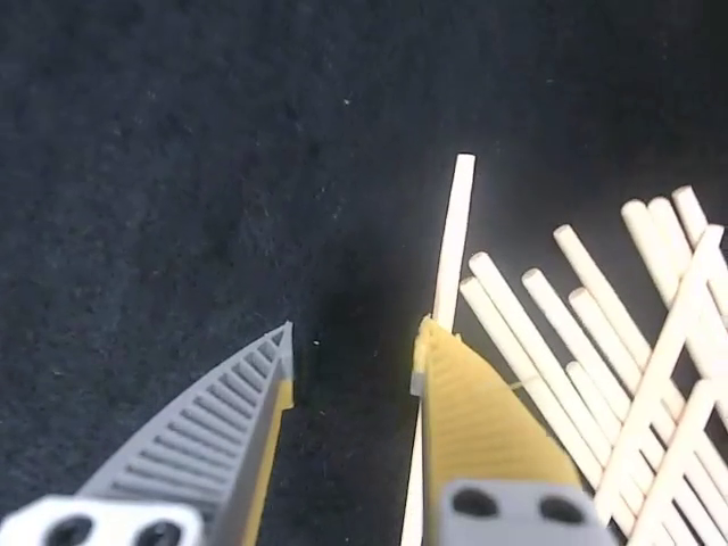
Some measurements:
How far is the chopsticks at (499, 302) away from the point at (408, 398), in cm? Roughly 4 cm
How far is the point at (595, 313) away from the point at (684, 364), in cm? Roughly 3 cm
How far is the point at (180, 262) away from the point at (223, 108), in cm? Roughly 4 cm
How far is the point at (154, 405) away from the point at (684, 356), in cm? Roughly 15 cm
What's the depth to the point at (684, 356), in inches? Roughly 6 in
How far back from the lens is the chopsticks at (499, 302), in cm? Roughly 14 cm
